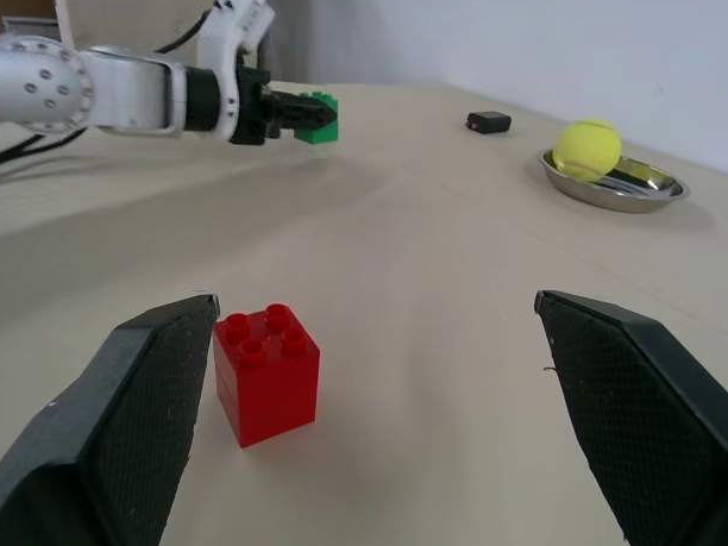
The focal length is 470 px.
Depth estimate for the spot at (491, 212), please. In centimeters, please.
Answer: 40.4 centimeters
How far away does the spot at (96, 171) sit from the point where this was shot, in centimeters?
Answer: 37.5 centimeters
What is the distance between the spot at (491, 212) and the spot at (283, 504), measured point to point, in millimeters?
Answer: 308 millimeters
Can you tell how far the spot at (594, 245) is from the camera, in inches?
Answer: 14.5 inches
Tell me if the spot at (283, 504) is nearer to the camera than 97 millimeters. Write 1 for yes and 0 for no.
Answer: 0
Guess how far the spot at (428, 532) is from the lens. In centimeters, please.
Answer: 15.8 centimeters
